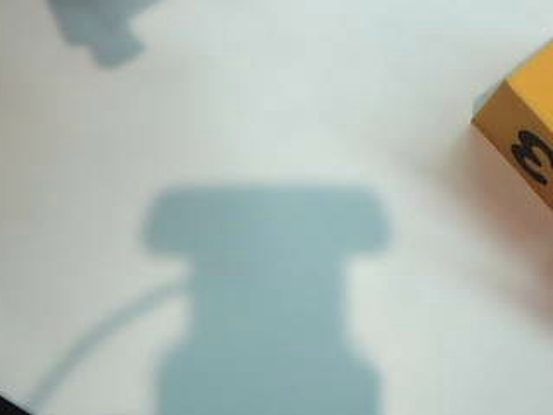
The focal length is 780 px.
Give me the depth of the spot at pixel (386, 109).
Options: 0.30 m | 0.15 m
0.30 m
How much distance separates the camera from the spot at pixel (40, 278)?
Options: 1.14 m | 0.15 m | 0.29 m | 0.58 m
0.29 m
Please tell me the depth of the spot at pixel (154, 271) as seen from the camera.
Options: 0.29 m | 0.44 m | 0.65 m
0.29 m
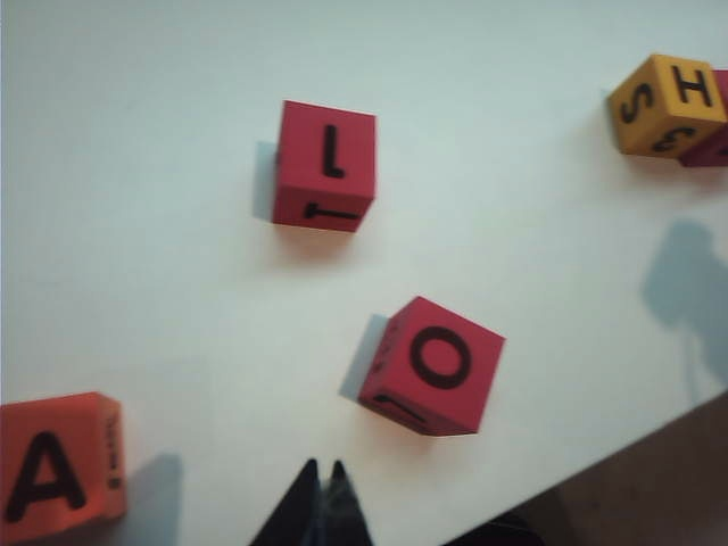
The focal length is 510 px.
Give me the depth of the block located at (56, 473).
Options: 0.10 m | 0.38 m | 0.19 m
0.19 m
How much distance separates the camera from the spot at pixel (14, 425)?
Options: 0.40 m | 0.57 m | 0.28 m | 0.20 m
0.20 m
Please tell me the depth of the spot at pixel (355, 181) as seen from the camera.
Options: 0.27 m | 0.08 m | 0.14 m
0.27 m
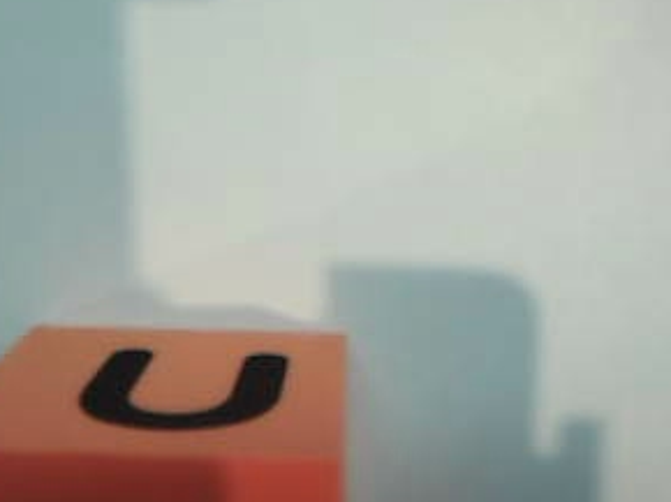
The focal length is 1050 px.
Give me the depth of the spot at pixel (517, 241).
Options: 0.08 m | 0.16 m
0.16 m
How much distance separates the camera from the spot at pixel (621, 15)?
Options: 0.07 m | 0.72 m | 0.34 m | 0.16 m
0.16 m
Please tell me the depth of the spot at pixel (355, 130) as seen from the camera.
Options: 0.07 m | 0.10 m | 0.16 m
0.16 m
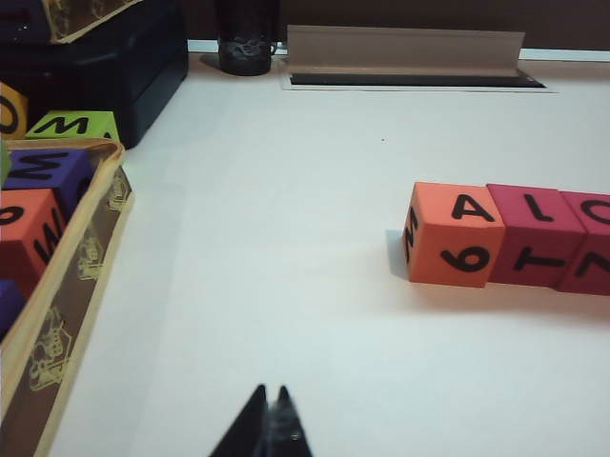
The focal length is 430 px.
Give me the depth of the orange block located at (453, 233).
Options: 0.12 m | 0.27 m | 0.18 m
0.27 m
How much distance separates the camera from the spot at pixel (240, 181)?
Options: 0.39 m | 0.25 m
0.39 m
Please tell me the depth of the spot at pixel (75, 308) as seen from the camera.
Options: 0.72 m | 0.14 m | 0.42 m | 0.24 m
0.24 m
